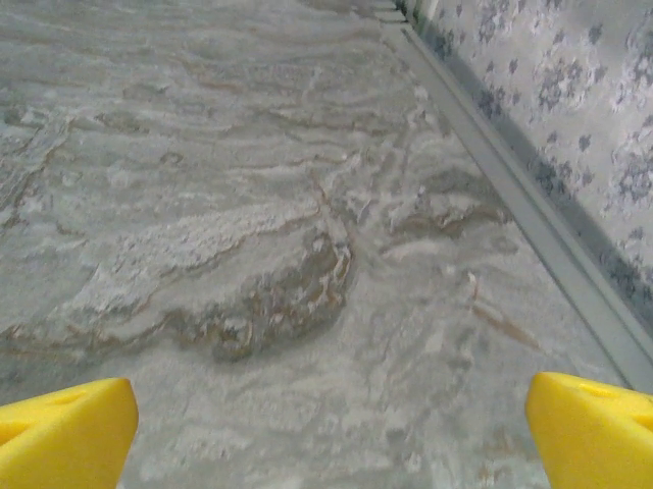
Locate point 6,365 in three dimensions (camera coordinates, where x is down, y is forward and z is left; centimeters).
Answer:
(5.6, 18.5, 15.1)

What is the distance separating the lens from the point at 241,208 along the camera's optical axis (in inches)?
10.23

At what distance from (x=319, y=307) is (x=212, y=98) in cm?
19.8

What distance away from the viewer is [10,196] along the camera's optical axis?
23.6 cm

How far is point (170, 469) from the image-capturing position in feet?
0.565

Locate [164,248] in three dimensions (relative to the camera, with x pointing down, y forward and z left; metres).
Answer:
(0.002, 0.234, 0.096)

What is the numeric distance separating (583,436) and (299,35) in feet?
1.349

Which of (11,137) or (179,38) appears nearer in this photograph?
(11,137)

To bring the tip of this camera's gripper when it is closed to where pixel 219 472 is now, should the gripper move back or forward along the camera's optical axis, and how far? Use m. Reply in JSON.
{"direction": "forward", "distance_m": 0.081}

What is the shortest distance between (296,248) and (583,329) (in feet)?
0.616

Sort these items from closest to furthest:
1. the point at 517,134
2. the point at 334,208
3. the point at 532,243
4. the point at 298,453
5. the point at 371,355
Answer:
the point at 298,453, the point at 371,355, the point at 334,208, the point at 532,243, the point at 517,134

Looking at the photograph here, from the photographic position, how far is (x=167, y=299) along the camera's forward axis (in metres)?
0.216

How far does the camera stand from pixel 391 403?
8.01 inches

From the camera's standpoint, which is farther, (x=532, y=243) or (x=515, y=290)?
(x=532, y=243)

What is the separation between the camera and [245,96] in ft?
1.069

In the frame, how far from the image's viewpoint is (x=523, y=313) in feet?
0.815

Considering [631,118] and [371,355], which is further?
[631,118]

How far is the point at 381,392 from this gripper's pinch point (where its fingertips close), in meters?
0.123

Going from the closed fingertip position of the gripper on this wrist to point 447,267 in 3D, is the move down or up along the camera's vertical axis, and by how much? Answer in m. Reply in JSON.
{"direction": "up", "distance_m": 0.021}

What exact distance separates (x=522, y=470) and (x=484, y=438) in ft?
0.073

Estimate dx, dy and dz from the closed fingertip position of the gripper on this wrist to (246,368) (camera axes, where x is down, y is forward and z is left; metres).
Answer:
(0.027, 0.109, 0.042)

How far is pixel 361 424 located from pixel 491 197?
19.8 centimetres

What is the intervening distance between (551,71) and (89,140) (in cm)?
39.4

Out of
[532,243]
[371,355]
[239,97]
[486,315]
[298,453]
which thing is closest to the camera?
[298,453]

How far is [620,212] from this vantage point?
1.076ft

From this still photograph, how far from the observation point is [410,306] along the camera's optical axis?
9.39 inches

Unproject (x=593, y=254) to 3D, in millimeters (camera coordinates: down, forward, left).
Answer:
(8, 355, -239)
